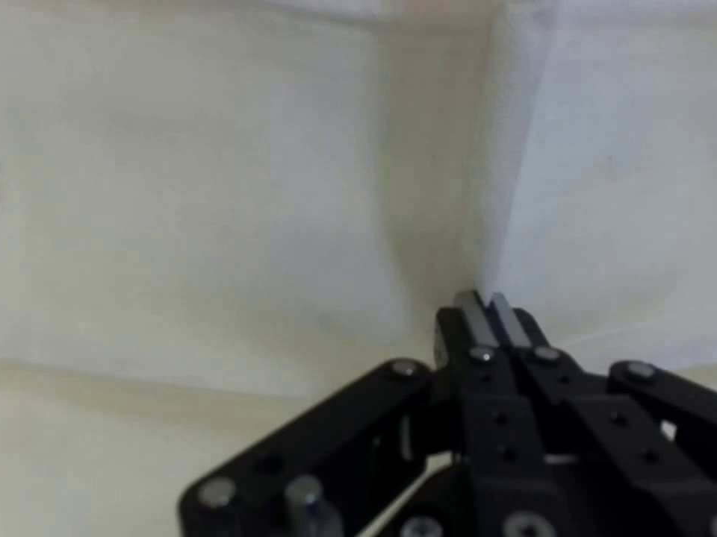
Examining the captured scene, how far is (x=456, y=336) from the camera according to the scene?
147mm

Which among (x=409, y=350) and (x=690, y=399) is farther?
(x=409, y=350)

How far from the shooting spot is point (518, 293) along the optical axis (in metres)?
0.191

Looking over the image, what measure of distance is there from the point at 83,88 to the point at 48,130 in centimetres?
2.0

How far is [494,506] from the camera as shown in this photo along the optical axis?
0.075 meters

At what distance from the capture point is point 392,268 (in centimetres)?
19.1

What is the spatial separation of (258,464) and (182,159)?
126 mm

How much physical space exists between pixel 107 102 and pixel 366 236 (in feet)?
0.314

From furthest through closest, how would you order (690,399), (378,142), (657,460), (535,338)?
(378,142) → (535,338) → (690,399) → (657,460)

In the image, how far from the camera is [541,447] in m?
0.090

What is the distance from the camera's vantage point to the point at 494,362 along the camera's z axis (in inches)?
4.90

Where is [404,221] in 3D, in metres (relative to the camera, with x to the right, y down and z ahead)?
(0.016, -0.016, 0.186)

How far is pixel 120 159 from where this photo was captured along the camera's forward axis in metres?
0.190

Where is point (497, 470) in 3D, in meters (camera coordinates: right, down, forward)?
(0.021, 0.031, 0.084)

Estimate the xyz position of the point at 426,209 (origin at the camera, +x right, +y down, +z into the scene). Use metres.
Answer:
(0.023, -0.020, 0.184)

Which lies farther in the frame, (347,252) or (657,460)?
(347,252)

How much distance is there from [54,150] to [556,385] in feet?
0.577

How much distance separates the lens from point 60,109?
18.6cm

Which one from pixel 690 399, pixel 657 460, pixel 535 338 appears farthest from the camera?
pixel 535 338

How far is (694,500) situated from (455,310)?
0.299 feet

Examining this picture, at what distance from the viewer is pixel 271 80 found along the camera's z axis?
0.178 m

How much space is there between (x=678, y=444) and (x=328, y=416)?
72mm

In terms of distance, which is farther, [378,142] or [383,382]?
[378,142]
